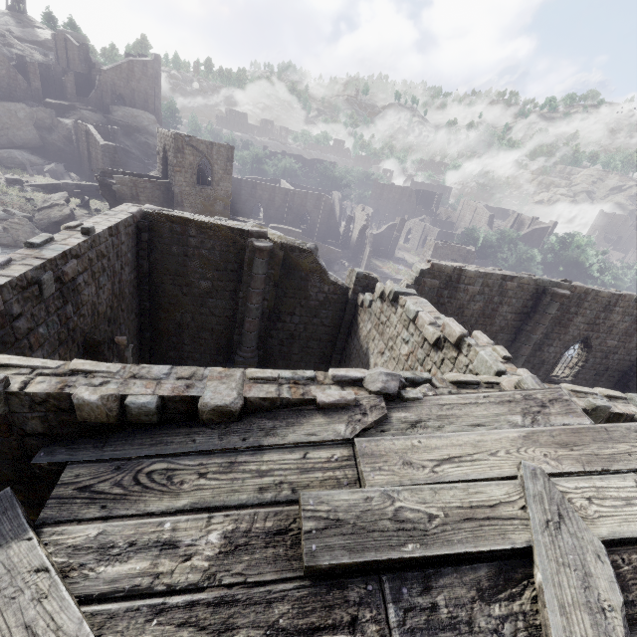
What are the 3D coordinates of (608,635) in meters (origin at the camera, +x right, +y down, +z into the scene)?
(2.40, 2.62, 2.63)

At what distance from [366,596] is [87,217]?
130 feet

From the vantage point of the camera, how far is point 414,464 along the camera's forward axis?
3850mm

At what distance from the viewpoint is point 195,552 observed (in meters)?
3.14

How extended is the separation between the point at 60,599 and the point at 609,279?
8823 centimetres

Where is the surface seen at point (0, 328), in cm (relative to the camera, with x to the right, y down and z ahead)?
(-556, 18, 557)

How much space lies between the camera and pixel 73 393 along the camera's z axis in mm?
3762

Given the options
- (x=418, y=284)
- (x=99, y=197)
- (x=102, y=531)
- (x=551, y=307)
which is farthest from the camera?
(x=99, y=197)

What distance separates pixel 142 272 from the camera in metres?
12.3

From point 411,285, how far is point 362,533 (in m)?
12.9

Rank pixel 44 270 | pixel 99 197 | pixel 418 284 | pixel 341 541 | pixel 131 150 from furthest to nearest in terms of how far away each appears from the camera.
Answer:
pixel 131 150 → pixel 99 197 → pixel 418 284 → pixel 44 270 → pixel 341 541

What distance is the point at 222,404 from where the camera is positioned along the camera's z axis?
160 inches

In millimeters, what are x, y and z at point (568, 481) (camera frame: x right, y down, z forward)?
(2973, 1933, 3783)

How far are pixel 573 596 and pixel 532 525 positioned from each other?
57cm

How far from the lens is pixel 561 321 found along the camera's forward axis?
17.5 meters

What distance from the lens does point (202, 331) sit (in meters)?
14.2

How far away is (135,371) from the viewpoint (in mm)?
4281

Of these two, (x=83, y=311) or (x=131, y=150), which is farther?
(x=131, y=150)

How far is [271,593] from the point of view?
2.91 meters

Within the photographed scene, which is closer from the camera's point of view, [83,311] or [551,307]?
[83,311]

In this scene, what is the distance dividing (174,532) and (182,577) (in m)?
0.42

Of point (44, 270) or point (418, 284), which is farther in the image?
point (418, 284)

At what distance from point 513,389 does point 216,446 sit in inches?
192
